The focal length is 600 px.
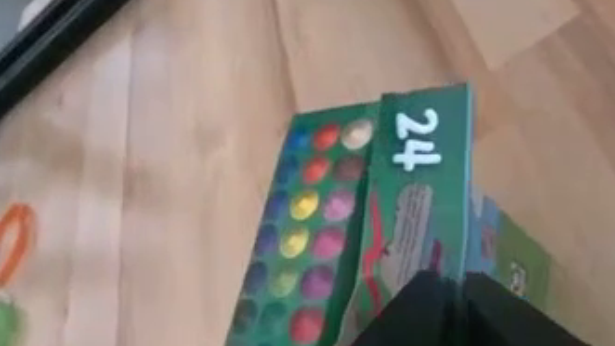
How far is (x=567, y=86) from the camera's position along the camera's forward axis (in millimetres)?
209

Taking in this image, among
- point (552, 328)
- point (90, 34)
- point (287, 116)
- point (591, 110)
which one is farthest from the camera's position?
point (90, 34)

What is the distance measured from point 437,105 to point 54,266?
1.164 feet

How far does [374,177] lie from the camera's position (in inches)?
4.46

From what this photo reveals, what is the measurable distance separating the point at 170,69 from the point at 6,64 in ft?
0.882

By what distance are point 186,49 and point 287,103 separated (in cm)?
13.4

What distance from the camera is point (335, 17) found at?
1.073 ft

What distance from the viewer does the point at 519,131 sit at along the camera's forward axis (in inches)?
8.46

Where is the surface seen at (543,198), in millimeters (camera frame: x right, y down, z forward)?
(81, 8, 196)

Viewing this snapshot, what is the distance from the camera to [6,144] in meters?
0.567

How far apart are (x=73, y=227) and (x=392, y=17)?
253 mm

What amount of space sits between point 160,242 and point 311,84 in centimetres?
11.8

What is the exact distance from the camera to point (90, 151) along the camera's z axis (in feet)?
1.484

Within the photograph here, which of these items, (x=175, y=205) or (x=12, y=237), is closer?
(x=175, y=205)

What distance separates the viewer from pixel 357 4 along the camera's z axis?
1.044 ft

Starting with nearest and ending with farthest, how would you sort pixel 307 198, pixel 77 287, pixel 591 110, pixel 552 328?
pixel 552 328 → pixel 307 198 → pixel 591 110 → pixel 77 287

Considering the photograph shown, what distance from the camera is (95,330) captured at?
0.344 m

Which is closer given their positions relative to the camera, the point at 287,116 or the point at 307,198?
the point at 307,198

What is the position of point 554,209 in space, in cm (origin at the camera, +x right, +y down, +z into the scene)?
(8.3, 1.2, 19.1)

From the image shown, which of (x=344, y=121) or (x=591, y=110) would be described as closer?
(x=344, y=121)

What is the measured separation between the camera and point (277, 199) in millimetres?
127

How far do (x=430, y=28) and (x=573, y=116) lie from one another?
9.2 centimetres

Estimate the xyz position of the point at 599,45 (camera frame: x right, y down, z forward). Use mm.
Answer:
(106, -47, 207)
